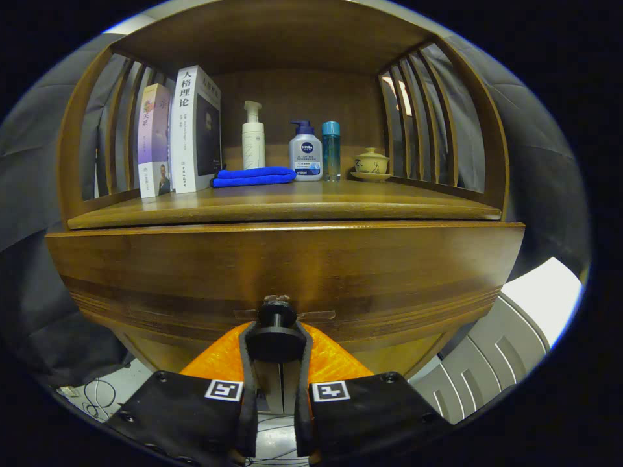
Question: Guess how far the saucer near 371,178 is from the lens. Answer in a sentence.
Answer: From where the picture was taken, the saucer near 371,178 is about 419 millimetres away.

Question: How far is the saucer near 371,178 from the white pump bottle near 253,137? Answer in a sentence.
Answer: The white pump bottle near 253,137 lies at a distance from the saucer near 371,178 of about 252 millimetres.

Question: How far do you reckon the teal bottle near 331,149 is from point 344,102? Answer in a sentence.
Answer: The 3D distance between the teal bottle near 331,149 and point 344,102 comes to 212 millimetres.

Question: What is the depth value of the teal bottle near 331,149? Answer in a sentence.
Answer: The scene depth at the teal bottle near 331,149 is 392 millimetres.

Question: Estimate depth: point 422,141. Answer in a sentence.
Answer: The estimated depth of point 422,141 from the camera is 339 millimetres.

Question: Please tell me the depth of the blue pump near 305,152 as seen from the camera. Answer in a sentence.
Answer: The z-distance from the camera to the blue pump near 305,152 is 373 millimetres.

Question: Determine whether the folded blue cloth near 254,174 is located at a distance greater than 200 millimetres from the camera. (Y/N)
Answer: Y

